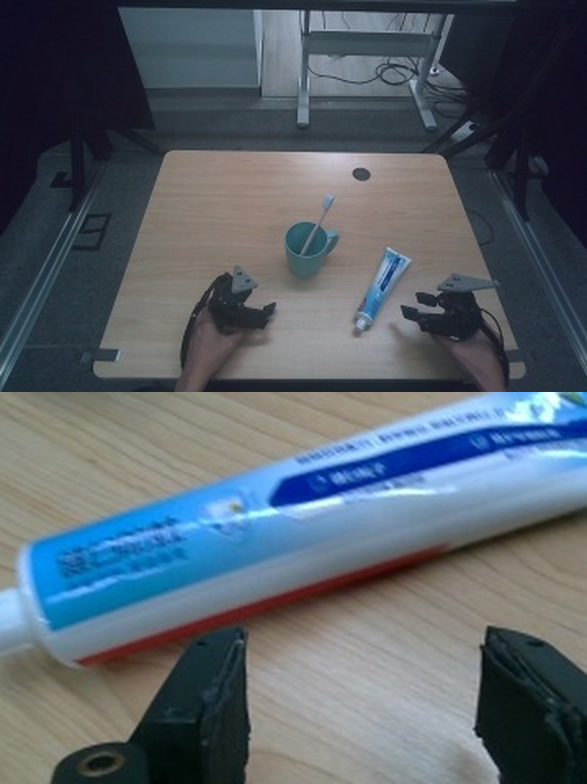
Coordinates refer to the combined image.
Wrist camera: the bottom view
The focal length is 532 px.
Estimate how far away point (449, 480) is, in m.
0.143
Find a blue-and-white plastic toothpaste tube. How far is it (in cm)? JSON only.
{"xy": [315, 517], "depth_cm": 13.9}
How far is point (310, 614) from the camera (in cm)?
16.0
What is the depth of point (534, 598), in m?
0.150
